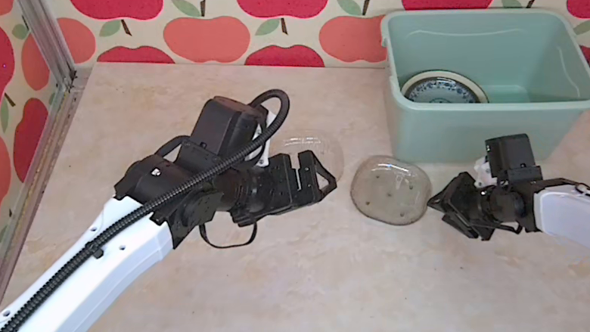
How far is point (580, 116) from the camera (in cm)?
97.1
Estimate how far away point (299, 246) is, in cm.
96.8
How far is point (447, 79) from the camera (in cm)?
113.6
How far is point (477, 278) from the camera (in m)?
0.93
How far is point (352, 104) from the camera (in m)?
1.18
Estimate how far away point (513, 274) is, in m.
0.94
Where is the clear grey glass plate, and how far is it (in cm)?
(387, 189), 104.7 cm
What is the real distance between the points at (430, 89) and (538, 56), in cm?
23.0
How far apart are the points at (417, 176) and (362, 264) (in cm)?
20.7
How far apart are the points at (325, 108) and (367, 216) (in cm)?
28.7
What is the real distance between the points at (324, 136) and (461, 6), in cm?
39.7
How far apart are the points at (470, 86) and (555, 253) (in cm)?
35.5
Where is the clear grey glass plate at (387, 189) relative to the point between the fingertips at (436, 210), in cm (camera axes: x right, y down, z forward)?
-7.5, -2.9, 6.9
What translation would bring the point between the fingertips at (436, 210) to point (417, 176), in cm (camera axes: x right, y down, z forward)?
-1.7, -5.3, 7.1
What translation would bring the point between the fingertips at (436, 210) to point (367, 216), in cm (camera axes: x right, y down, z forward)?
-12.0, 1.2, 1.0
